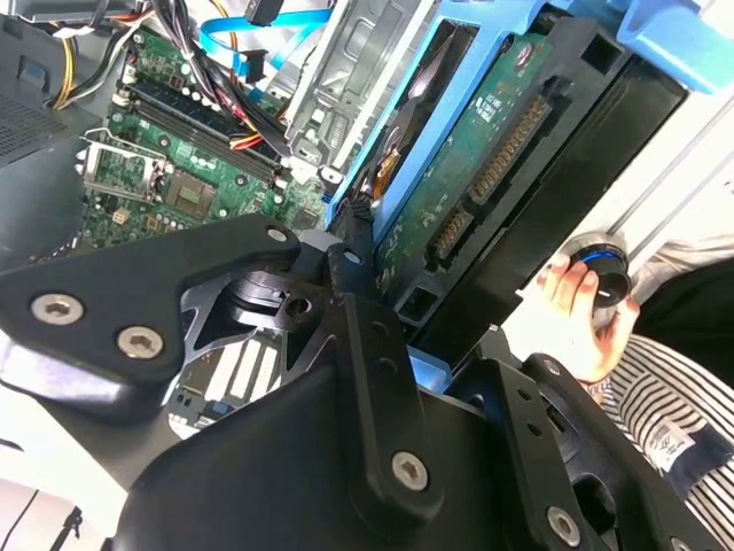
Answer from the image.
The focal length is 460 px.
(1) Need the camera-distance difference: the spot at pixel x=254, y=32 minus the spot at pixel x=320, y=414. Answer in a sentence.
Solution: The camera's distance to the spot at pixel x=254, y=32 is greater than its distance to the spot at pixel x=320, y=414 by 30.5 cm.
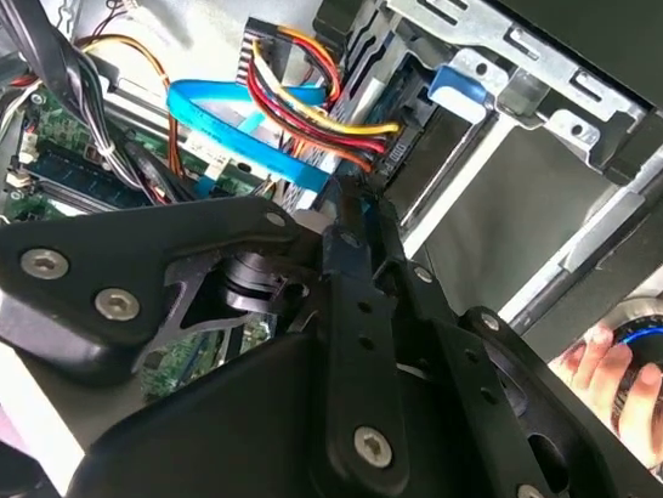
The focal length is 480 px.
(2) Need the camera-distance difference: the spot at pixel x=540, y=179 minus the spot at pixel x=396, y=290. Answer in a sentence.
Solution: The camera's distance to the spot at pixel x=540, y=179 is greater than its distance to the spot at pixel x=396, y=290 by 9.2 cm.
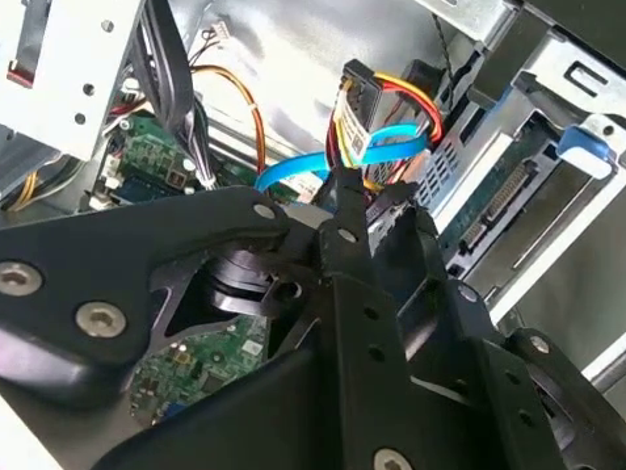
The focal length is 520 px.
(3) Need the camera-distance difference: the spot at pixel x=38, y=16 minus the spot at pixel x=478, y=462. Answer in a sentence.
Solution: The camera's distance to the spot at pixel x=38, y=16 is greater than its distance to the spot at pixel x=478, y=462 by 7.1 cm.
